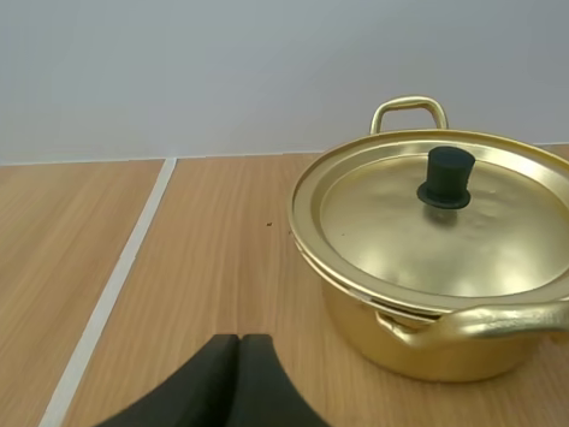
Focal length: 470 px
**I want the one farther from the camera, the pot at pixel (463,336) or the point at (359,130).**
The point at (359,130)

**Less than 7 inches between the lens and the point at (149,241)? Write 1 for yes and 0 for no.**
0

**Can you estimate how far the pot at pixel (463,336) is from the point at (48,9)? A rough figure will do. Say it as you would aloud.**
Sixteen inches

